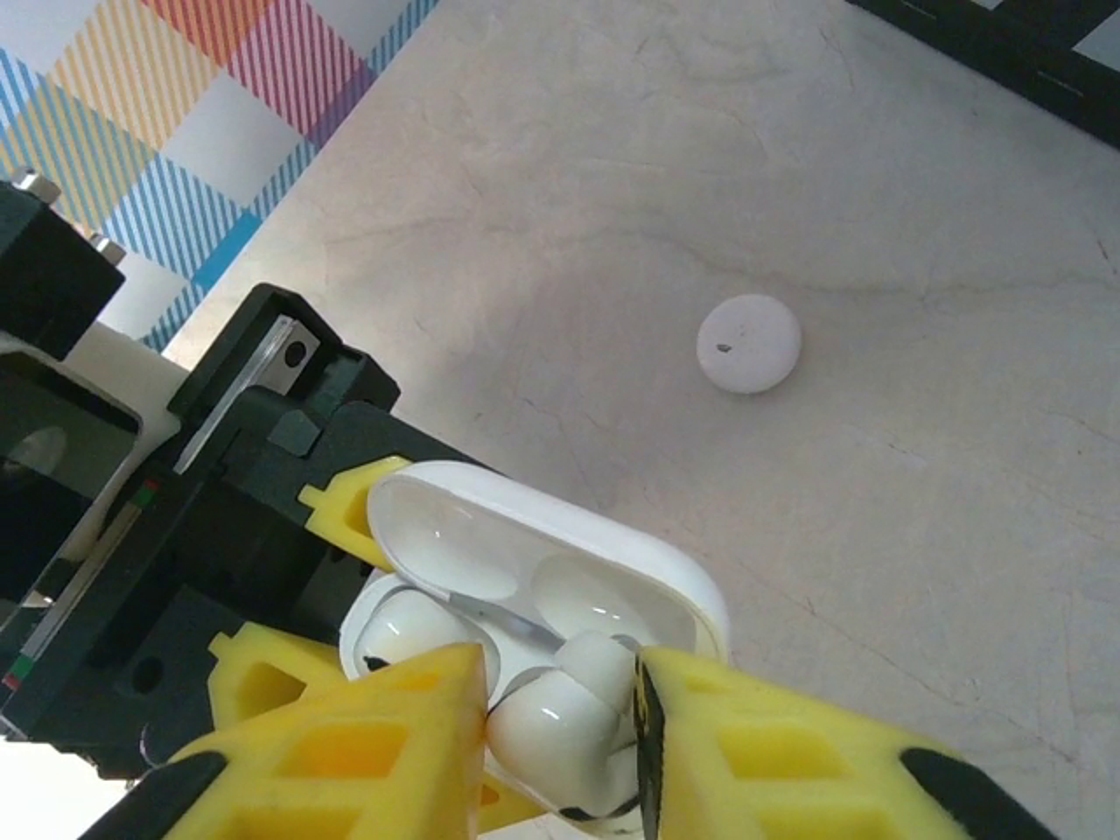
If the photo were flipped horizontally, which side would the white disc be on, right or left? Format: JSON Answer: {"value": "left"}
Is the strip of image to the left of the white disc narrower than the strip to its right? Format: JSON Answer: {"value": "no"}
